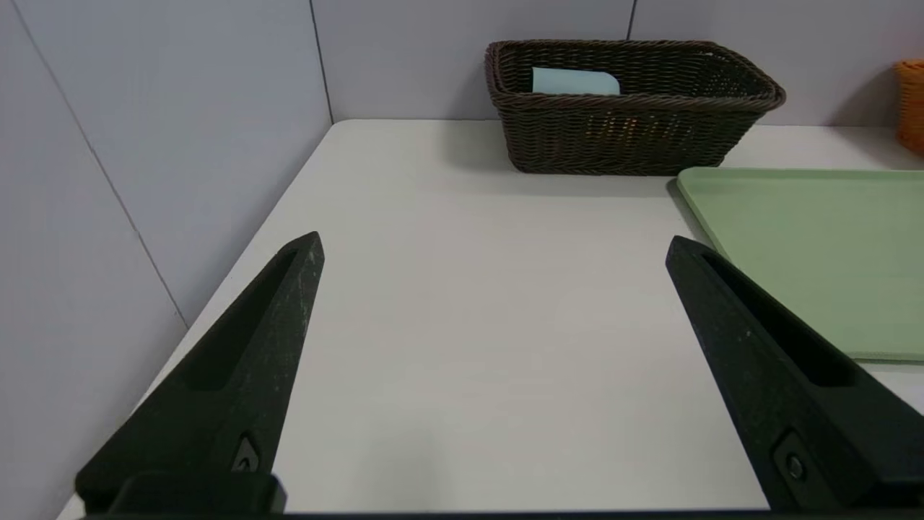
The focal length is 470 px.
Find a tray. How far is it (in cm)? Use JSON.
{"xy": [816, 245], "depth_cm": 41.7}
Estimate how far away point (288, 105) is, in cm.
54.1
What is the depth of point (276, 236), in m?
0.449
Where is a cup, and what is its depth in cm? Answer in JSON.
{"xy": [575, 80], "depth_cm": 55.4}
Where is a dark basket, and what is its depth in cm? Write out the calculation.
Pixel: (634, 130)
Opposite edges: (494, 107), (776, 108)
Span in the image = √((776 - 494)² + (108 - 107)²) = 282 px
Real span ≈ 26.7 cm
Distance = focal length × real span / span in the image = 470 × 26.7 / 282 = 44.5 cm
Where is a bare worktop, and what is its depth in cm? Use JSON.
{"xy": [463, 324], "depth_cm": 35.2}
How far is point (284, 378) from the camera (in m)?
0.094
